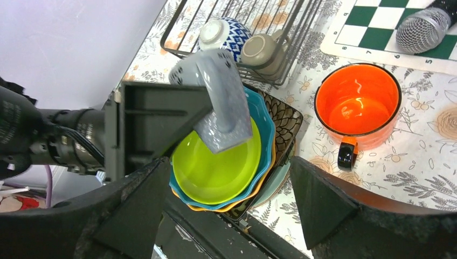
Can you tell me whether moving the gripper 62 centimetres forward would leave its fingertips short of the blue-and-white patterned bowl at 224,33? No
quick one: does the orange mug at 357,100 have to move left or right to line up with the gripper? Left
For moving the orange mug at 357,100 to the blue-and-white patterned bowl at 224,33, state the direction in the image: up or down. Up
